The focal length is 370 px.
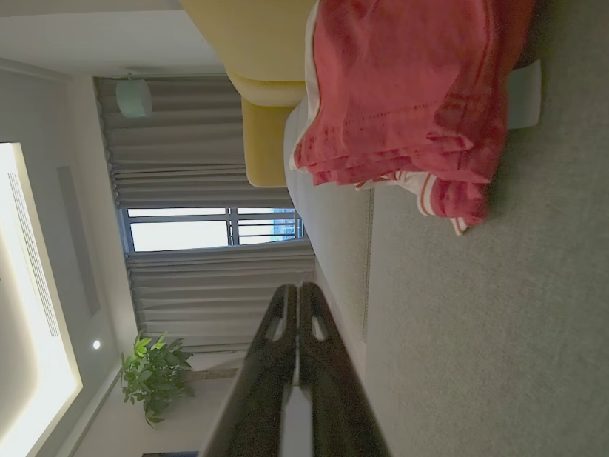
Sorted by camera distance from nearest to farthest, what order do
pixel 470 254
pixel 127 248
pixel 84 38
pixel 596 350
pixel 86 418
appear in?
pixel 596 350, pixel 470 254, pixel 84 38, pixel 86 418, pixel 127 248

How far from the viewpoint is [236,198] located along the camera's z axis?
12.329 ft

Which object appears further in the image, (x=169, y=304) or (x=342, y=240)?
(x=169, y=304)

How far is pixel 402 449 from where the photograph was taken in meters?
0.284

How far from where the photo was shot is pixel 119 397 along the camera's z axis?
134.47 inches

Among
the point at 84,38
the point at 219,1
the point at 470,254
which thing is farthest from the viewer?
the point at 84,38

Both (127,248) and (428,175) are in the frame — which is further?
(127,248)

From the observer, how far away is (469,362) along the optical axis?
0.647ft

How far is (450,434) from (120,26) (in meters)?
2.190

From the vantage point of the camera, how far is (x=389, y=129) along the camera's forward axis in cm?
19.0

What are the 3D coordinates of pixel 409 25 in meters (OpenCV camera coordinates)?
(0.048, -0.093, 0.177)

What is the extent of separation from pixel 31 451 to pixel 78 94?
2.947m

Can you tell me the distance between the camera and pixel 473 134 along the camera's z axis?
151 mm

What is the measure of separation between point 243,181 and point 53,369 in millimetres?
2335

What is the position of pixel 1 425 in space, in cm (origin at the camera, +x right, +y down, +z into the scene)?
(-197.8, 127.7, 214.8)

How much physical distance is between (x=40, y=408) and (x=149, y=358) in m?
0.946

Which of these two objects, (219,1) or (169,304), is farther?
(169,304)

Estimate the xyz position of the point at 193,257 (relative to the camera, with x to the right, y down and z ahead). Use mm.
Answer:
(-1187, 309, 3864)

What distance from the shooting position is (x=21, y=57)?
239.9 cm

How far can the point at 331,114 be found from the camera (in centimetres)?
22.2

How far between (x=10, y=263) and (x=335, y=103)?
9.829 feet

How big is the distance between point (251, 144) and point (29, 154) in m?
1.756

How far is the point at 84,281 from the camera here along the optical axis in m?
3.477
